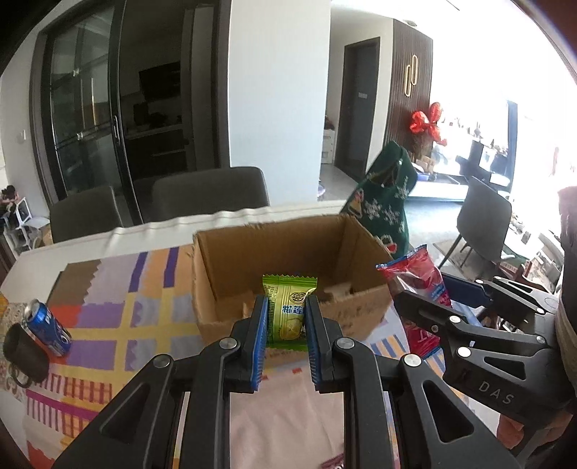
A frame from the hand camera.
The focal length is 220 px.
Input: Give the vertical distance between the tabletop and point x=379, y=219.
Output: ~0.117 meters.
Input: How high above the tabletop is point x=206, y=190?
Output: ~0.056 meters.
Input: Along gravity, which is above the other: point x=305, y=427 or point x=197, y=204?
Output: Point x=197, y=204.
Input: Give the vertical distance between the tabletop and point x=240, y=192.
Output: ~0.038 meters.
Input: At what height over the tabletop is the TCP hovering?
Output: ~0.204 meters.
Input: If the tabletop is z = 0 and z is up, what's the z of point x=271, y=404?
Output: ~0.000 meters.
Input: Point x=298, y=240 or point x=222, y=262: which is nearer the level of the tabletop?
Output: Point x=222, y=262.
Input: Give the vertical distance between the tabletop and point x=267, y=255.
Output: ~0.095 meters.
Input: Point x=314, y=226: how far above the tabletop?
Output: ~0.137 meters.
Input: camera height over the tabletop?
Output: ~0.311 meters.
